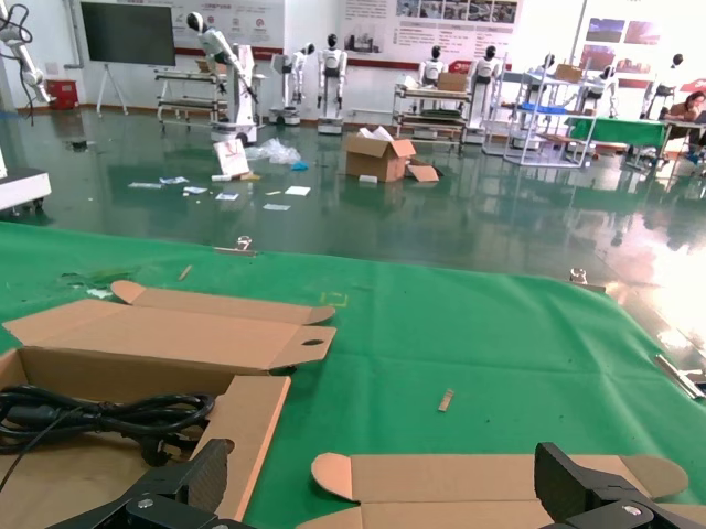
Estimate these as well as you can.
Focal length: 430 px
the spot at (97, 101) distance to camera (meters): 5.7
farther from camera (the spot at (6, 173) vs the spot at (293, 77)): spot at (293, 77)
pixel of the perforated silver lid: not in view
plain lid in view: yes
